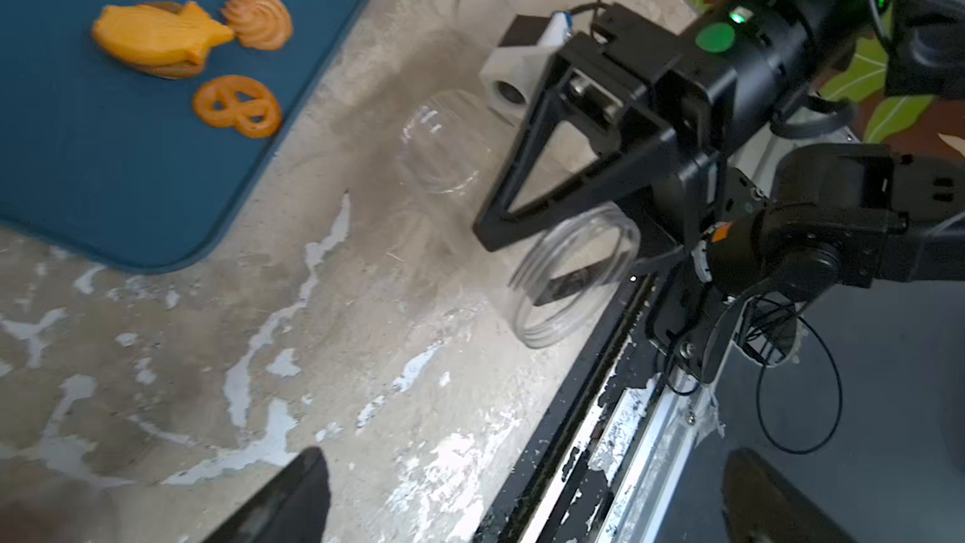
Looking at the picture, what's the actual width of the pretzel at <221, 110>?
(a) 137 mm
(b) 33 mm
(c) 279 mm
(d) 67 mm
Answer: b
